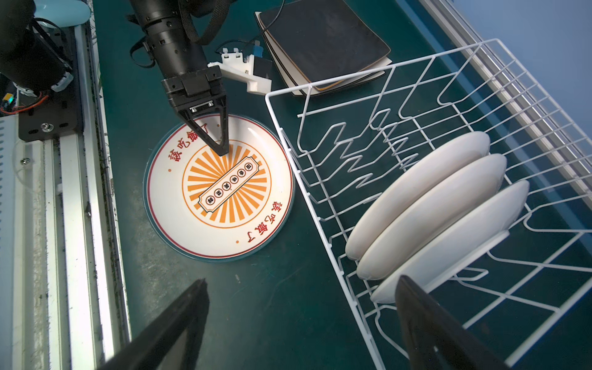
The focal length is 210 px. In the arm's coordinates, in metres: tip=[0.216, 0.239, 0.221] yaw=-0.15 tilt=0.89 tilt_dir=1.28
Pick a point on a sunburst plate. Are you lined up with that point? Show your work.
Sunburst plate: at (221, 199)
Where the gripper would land if lowered vertically: (269, 272)
Offset right in the image ~ -0.074 m
Offset up in the image ~ 0.092 m
Image right, in the arm's axes = (cos(yaw), sin(yaw)) = (cos(-0.15), sin(-0.15)) = (0.989, -0.149)
Image up, in the arm's axes = (-sin(yaw), cos(yaw)) = (0.149, 0.989)
Move = offset right * image right + offset up * image up = -0.074 * (0.989, -0.149) + 0.092 * (0.149, 0.989) = (-0.059, 0.102) m
Target = tip + move = (0.216, 0.239) + (-0.059, 0.102) = (0.157, 0.341) m
Length of the move = sqrt((-0.059)**2 + 0.102**2) = 0.118 m
Lined up (within 0.02 m)? 0.118 >= 0.02, so no
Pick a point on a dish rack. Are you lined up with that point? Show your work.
Dish rack: at (352, 154)
Where the gripper would land if lowered vertically: (269, 272)
Offset right in the image ~ 0.135 m
Offset up in the image ~ 0.174 m
Image right, in the arm's axes = (cos(yaw), sin(yaw)) = (cos(-0.15), sin(-0.15)) = (0.989, -0.149)
Image up, in the arm's axes = (-sin(yaw), cos(yaw)) = (0.149, 0.989)
Move = offset right * image right + offset up * image up = 0.135 * (0.989, -0.149) + 0.174 * (0.149, 0.989) = (0.159, 0.152) m
Target = tip + move = (0.216, 0.239) + (0.159, 0.152) = (0.375, 0.391) m
Length of the move = sqrt(0.159**2 + 0.152**2) = 0.220 m
Lined up (within 0.02 m)? 0.220 >= 0.02, so no
